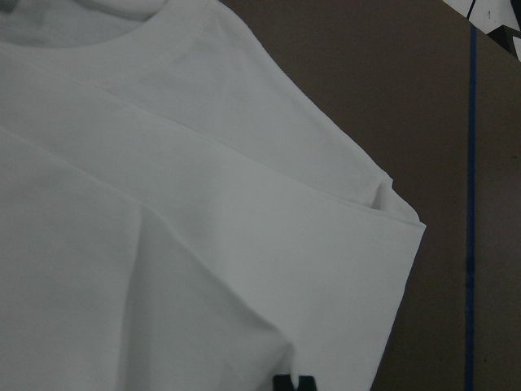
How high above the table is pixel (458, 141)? Pixel (458, 141) is 0.0 centimeters above the table.
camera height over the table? The lens's height over the table is 20.3 centimeters.
